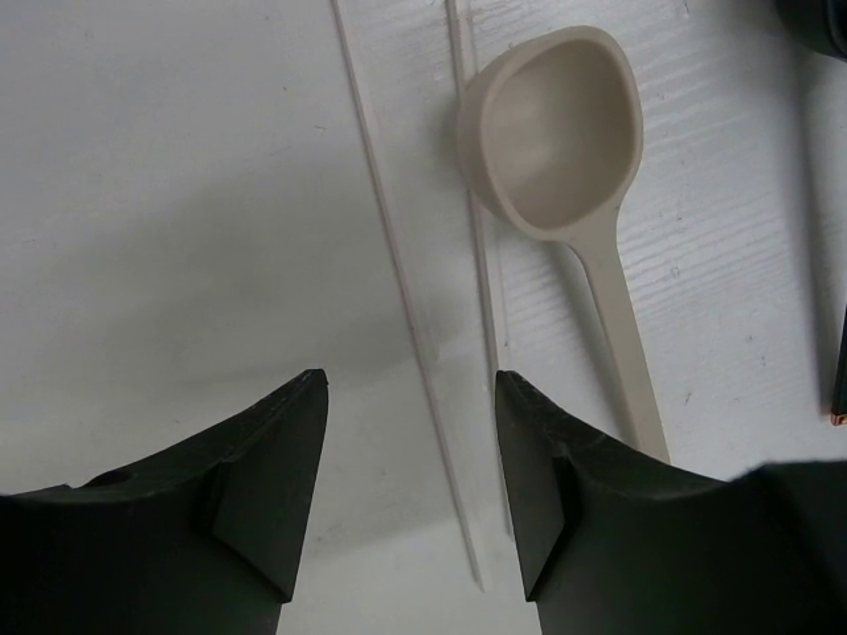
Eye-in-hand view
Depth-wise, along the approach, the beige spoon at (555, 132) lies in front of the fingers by 52 mm.
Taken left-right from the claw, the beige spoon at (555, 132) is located 42 mm right.
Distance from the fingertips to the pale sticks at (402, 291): 30 mm.
